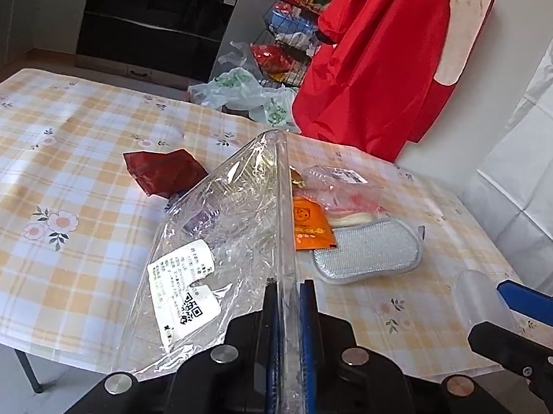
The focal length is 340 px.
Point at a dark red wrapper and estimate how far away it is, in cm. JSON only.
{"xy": [164, 174], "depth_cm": 40.5}
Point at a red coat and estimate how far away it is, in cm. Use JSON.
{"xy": [372, 91], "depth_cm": 74.6}
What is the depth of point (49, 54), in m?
1.62
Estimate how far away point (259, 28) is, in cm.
182.7
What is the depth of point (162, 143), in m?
0.54
